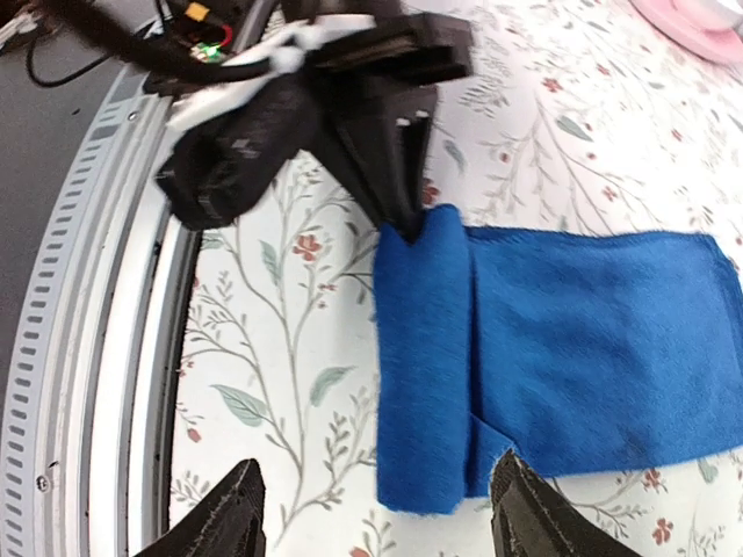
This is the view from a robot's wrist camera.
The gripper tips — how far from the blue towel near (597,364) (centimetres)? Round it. ~15 cm
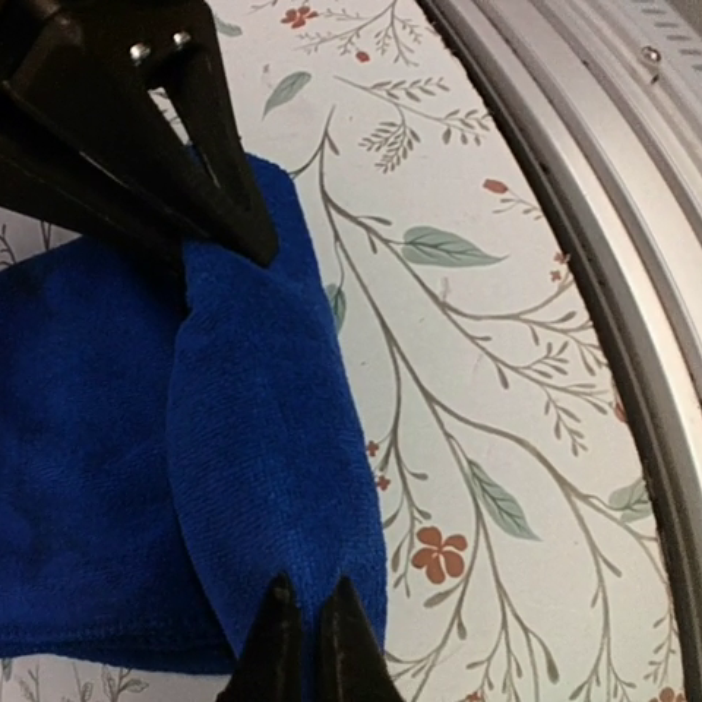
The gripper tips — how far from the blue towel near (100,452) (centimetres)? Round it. ~8 cm
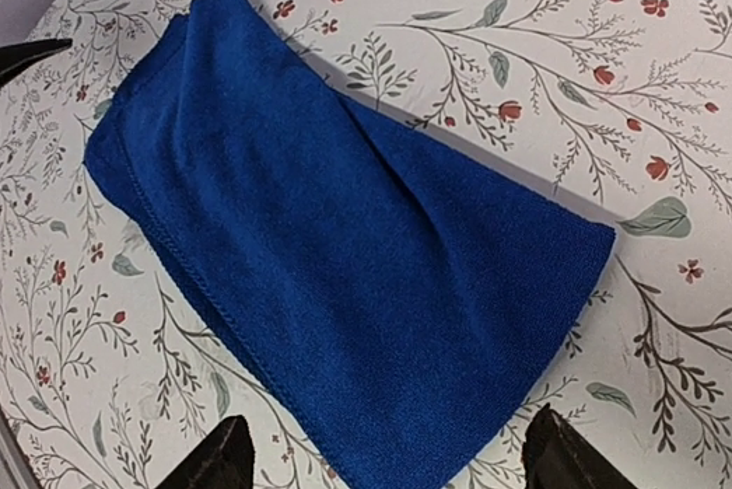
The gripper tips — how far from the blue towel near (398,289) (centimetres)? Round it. ~11 cm
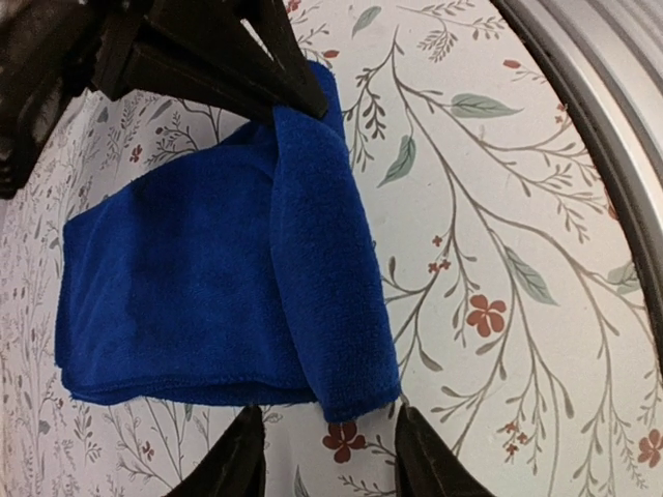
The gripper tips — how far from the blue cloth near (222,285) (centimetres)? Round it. ~9 cm
